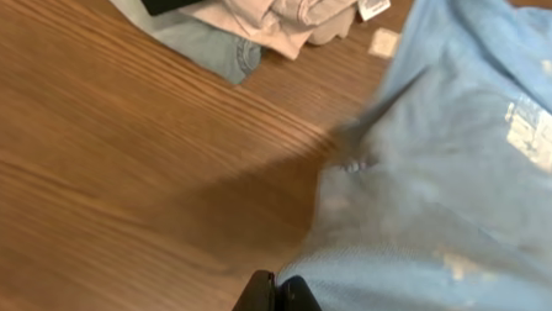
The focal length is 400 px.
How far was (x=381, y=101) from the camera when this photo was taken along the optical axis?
403 mm

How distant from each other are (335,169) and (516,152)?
18.1cm

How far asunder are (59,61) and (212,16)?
0.562 ft

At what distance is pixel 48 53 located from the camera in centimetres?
40.1

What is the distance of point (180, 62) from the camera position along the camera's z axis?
0.402m

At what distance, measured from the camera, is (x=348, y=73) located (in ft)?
1.325

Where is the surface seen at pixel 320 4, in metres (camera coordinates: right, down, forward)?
(0.039, -0.131, 0.345)

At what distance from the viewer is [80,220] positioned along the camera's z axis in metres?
0.393

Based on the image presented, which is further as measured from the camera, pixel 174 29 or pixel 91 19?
pixel 91 19

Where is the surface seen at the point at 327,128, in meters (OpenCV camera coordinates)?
(0.051, -0.027, 0.401)

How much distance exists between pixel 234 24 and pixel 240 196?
162 mm

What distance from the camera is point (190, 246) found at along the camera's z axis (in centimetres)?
39.3

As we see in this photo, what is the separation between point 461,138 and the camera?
39.4 centimetres

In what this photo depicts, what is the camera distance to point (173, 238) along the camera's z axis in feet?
1.291

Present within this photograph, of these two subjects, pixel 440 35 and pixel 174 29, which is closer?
pixel 174 29

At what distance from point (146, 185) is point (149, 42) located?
14.4 centimetres

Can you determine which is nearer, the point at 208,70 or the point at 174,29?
the point at 174,29

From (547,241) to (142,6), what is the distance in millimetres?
449

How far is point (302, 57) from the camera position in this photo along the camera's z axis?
1.326 feet

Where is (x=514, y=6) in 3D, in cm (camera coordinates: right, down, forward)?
(25.0, -15.5, 40.9)

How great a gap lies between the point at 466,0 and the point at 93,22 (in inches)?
15.05
